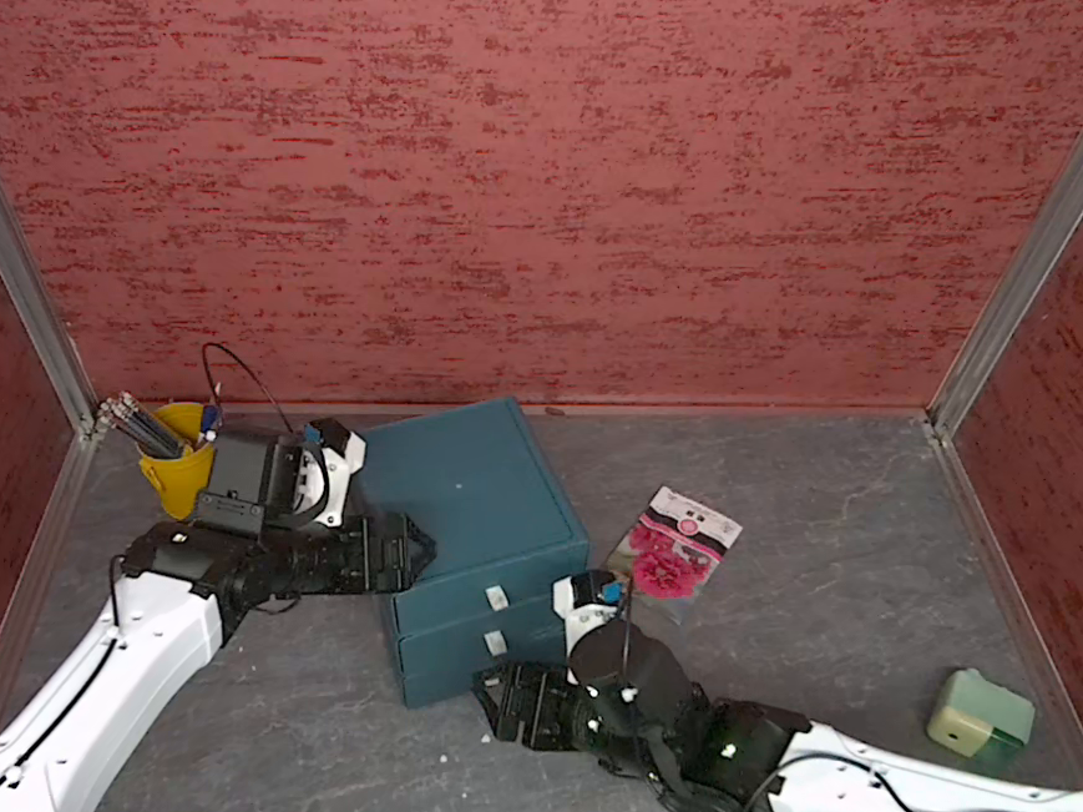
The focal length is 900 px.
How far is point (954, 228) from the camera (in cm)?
105.6
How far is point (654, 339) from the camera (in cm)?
117.5
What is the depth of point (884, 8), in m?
0.858
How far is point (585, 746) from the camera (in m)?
0.694
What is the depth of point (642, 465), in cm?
117.5
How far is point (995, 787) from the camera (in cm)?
50.2
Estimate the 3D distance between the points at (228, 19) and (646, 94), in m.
0.419
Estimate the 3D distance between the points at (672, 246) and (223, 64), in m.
0.533
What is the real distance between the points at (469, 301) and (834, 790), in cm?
75.9
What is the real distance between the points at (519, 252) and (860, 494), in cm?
53.1
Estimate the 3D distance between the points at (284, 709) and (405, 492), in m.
0.283
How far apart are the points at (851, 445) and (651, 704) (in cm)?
74.1
